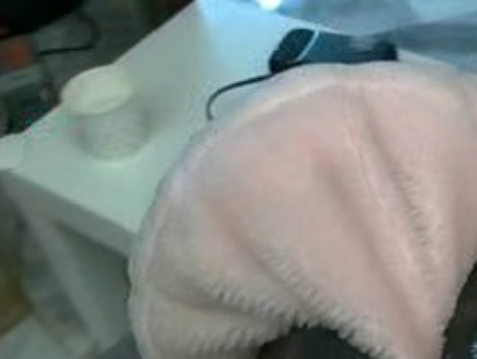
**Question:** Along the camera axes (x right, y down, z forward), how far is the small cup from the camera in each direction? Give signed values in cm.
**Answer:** (-22.2, -12.3, 70.3)

